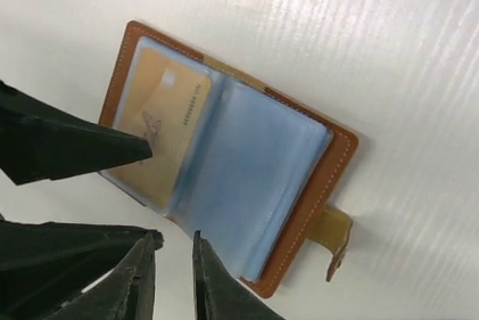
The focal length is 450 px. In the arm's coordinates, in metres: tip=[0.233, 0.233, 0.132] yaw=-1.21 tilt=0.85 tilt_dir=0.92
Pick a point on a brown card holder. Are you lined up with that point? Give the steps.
Brown card holder: pixel (316, 221)
Spot straight below the gripper: (279, 196)
Error right in the picture ~ 0.017 m
Error up in the picture ~ -0.014 m
Picture right, in the arm's axes = (cos(yaw), sin(yaw)) = (cos(-1.21), sin(-1.21)) = (0.353, -0.936)
Picture up, in the arm's axes = (-sin(yaw), cos(yaw)) = (0.936, 0.353)
Move = error right * picture right + error up * picture up = 0.017 * (0.353, -0.936) + (-0.014) * (0.936, 0.353) = (-0.007, -0.021) m
New position = tip + move = (0.233, 0.233) + (-0.007, -0.021) = (0.226, 0.212) m
Distance to move = sqrt((-0.007)**2 + (-0.021)**2) = 0.022 m
Lined up (within 0.02 m)? 0.022 >= 0.02, so no
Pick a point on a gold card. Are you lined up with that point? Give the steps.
Gold card: pixel (164, 101)
Spot straight below the gripper: (279, 196)
Error right in the picture ~ -0.073 m
Error up in the picture ~ 0.049 m
Picture right, in the arm's axes = (cos(yaw), sin(yaw)) = (cos(-1.21), sin(-1.21)) = (0.353, -0.936)
Picture up, in the arm's axes = (-sin(yaw), cos(yaw)) = (0.936, 0.353)
Move = error right * picture right + error up * picture up = -0.073 * (0.353, -0.936) + 0.049 * (0.936, 0.353) = (0.020, 0.086) m
New position = tip + move = (0.233, 0.233) + (0.020, 0.086) = (0.253, 0.319) m
Distance to move = sqrt(0.020**2 + 0.086**2) = 0.088 m
Lined up (within 0.02 m)? 0.088 >= 0.02, so no
